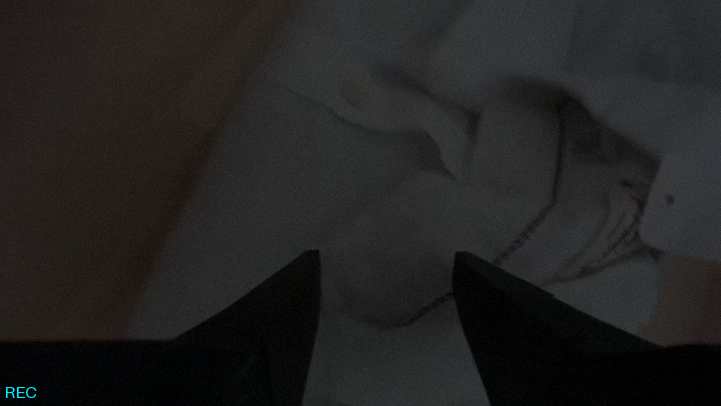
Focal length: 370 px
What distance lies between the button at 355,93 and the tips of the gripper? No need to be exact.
9 centimeters.
